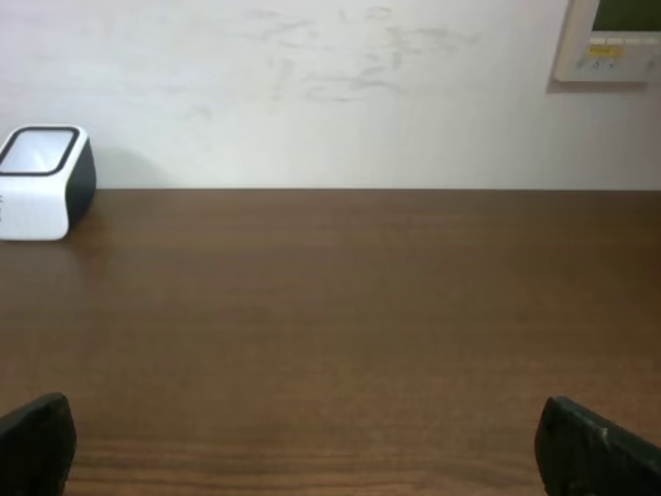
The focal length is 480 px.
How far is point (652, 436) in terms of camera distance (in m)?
0.310

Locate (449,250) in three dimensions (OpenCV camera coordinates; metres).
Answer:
(0.122, 0.002, 0.504)

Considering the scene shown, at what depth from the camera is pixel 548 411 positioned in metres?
0.094

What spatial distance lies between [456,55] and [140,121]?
0.389 meters

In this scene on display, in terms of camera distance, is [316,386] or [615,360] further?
[615,360]

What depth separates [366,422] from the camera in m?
0.304

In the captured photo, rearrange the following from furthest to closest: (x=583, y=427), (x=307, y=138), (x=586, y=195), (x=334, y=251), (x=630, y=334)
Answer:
(x=586, y=195) → (x=307, y=138) → (x=334, y=251) → (x=630, y=334) → (x=583, y=427)

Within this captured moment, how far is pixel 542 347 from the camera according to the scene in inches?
14.87

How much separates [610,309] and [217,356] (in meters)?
0.337

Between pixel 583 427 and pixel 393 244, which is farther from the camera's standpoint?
pixel 393 244

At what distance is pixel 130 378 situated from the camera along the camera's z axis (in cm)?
32.5

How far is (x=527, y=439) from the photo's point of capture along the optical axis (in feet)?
0.987

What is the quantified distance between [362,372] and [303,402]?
1.99 inches

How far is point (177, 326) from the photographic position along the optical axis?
375 millimetres

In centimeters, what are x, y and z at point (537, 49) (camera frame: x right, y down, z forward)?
(24.4, -23.5, 57.6)

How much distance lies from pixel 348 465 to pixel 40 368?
0.227m

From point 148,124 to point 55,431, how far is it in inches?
21.86

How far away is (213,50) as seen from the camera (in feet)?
1.782

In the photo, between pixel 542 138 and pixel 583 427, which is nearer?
pixel 583 427

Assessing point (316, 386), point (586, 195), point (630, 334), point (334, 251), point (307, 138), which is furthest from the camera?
point (586, 195)

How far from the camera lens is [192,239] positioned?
0.499 meters

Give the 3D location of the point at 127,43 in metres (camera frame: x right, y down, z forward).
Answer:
(-0.232, -0.234, 0.530)

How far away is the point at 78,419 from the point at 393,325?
235 millimetres
